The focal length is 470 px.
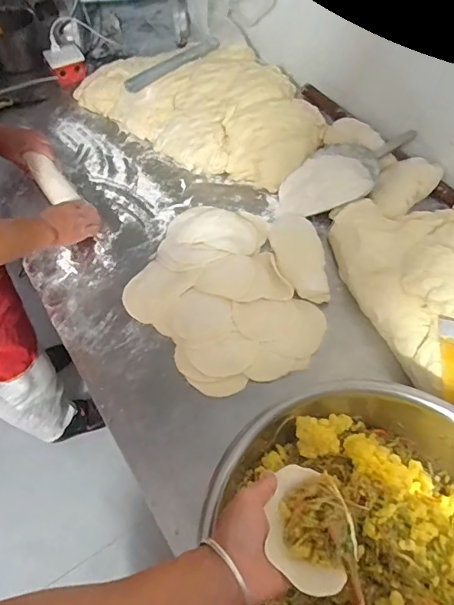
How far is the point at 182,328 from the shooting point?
0.78 metres

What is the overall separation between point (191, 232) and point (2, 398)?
22.78 inches

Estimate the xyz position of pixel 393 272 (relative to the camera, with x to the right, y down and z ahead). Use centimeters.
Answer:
(27.5, -5.0, 77.1)

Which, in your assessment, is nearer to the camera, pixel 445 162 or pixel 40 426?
pixel 445 162

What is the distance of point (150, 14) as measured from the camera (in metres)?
1.51

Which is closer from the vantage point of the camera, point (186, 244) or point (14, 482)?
point (186, 244)

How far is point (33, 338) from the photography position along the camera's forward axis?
1.07m

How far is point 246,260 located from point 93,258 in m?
0.29

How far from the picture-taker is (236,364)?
29.51 inches

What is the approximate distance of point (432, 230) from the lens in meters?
0.79

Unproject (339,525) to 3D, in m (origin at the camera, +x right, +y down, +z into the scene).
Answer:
(0.103, 0.204, 0.425)

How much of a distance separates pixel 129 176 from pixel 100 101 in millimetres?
236

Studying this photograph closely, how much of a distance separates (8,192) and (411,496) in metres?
0.92

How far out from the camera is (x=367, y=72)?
1029mm

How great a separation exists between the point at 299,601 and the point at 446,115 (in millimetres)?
877

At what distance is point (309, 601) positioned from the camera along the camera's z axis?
556 mm

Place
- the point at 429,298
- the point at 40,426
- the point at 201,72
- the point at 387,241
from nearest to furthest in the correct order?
the point at 429,298, the point at 387,241, the point at 201,72, the point at 40,426

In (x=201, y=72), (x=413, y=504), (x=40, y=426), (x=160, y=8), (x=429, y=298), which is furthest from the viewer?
(x=160, y=8)

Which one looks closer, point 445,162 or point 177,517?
point 177,517

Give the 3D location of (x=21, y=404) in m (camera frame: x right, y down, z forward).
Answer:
(-0.487, 0.242, 1.107)

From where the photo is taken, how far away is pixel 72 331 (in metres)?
0.79

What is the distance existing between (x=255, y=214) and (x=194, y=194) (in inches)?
5.73

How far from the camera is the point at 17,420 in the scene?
113.8 cm
